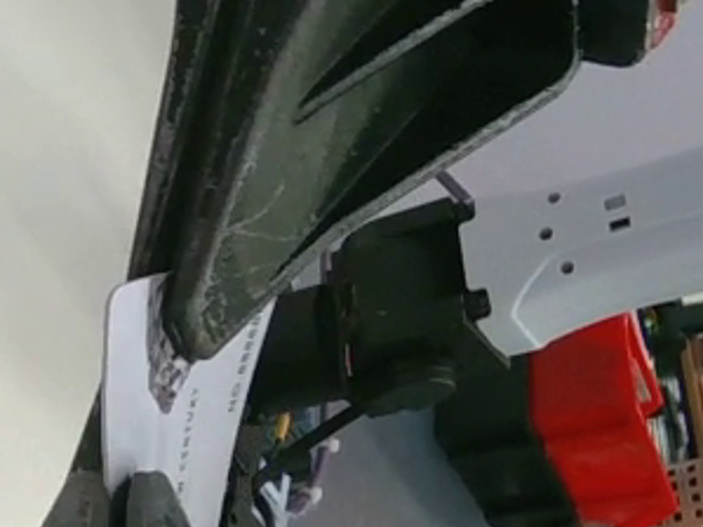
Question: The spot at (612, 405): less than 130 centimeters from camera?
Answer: yes

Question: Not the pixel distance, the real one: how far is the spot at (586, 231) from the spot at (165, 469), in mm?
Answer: approx 343 millimeters

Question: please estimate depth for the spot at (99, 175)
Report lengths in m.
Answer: Roughly 0.497 meters from the viewpoint.

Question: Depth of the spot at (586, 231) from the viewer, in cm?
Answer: Roughly 46.4 centimeters from the viewpoint.

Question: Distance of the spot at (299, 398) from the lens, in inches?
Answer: That's 20.8 inches.

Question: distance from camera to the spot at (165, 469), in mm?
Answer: 146 millimeters, roughly.

